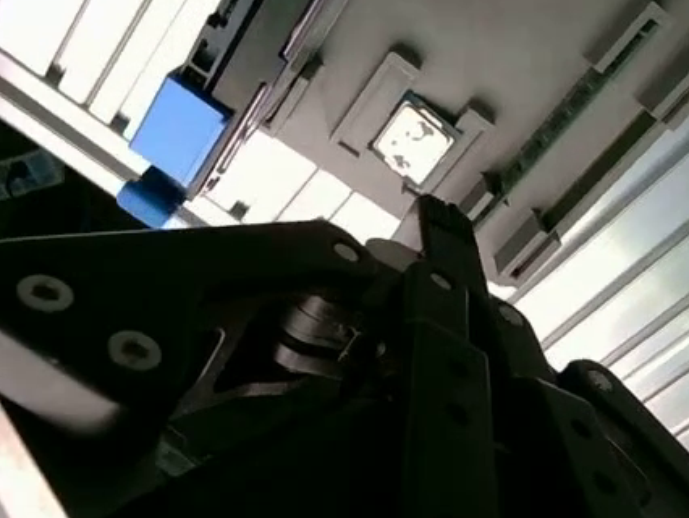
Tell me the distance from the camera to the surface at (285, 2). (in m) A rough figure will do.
about 0.17m

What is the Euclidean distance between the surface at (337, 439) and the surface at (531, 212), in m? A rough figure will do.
about 0.29m

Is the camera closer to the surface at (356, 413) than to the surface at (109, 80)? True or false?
true

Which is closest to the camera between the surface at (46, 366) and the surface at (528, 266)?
the surface at (46, 366)

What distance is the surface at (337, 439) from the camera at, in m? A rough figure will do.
about 0.08m

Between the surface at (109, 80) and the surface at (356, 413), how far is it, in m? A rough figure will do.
about 0.31m

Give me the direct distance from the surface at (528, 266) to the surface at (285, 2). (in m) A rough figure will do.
about 0.22m

